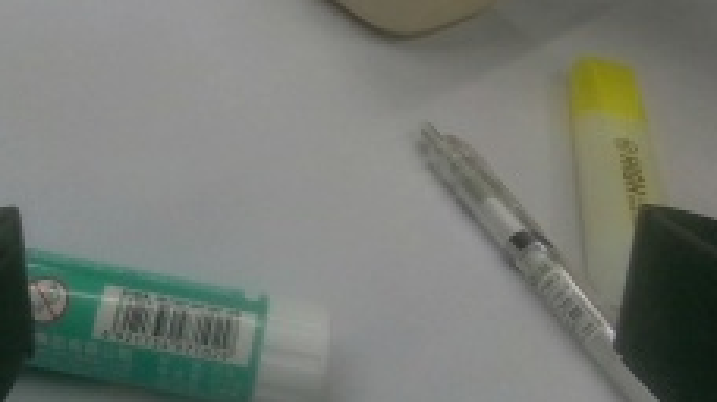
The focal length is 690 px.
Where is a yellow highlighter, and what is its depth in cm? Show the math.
Location: (611, 142)
Edge pixels: (580, 190), (659, 183)
Size in the image = sqrt((659 - 580)**2 + (190 - 183)**2) = 79 px
Actual size ~ 2.4 cm
Distance = focal length * actual size / size in the image = 690 * 2.4 / 79 = 21.0 cm
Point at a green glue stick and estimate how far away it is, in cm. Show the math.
Location: (168, 334)
Edge pixels: (161, 389), (183, 281)
Size in the image = sqrt((183 - 161)**2 + (389 - 281)**2) = 110 px
Actual size ~ 2.3 cm
Distance = focal length * actual size / size in the image = 690 * 2.3 / 110 = 14.4 cm
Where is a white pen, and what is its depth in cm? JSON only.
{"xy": [460, 168], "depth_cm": 21.7}
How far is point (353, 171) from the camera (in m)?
0.22
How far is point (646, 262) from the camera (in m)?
0.09
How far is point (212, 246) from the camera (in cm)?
19.1
